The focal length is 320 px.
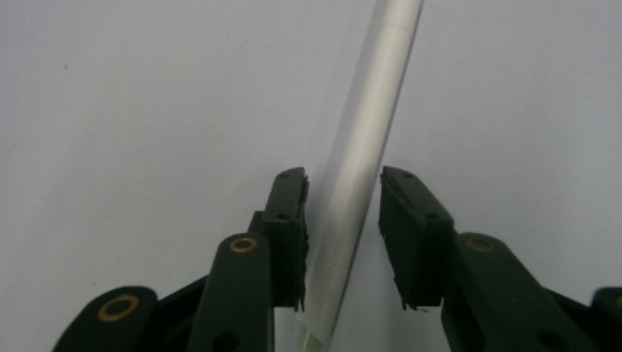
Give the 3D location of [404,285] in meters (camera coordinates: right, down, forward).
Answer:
(0.023, 0.027, 0.079)

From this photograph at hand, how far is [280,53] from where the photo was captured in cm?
13.8

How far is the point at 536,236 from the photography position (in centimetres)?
11.1

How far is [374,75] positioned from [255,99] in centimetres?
5.0

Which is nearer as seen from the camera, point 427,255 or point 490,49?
point 427,255

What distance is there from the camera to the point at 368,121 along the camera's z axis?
127 millimetres

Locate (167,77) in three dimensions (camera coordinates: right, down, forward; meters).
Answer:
(-0.065, -0.045, 0.143)

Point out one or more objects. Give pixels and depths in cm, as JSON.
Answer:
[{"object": "pen", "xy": [360, 169], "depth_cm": 10.7}]

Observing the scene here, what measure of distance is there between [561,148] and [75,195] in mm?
196

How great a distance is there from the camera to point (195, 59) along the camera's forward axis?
0.143 meters

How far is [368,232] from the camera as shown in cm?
10.0

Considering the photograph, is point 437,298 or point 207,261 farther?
point 207,261

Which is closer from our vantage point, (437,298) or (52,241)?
(437,298)

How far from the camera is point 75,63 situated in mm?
150

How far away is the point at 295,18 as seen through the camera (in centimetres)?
14.1

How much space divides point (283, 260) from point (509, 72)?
115 millimetres

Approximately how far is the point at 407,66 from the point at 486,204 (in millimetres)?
62

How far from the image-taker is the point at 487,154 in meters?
0.119
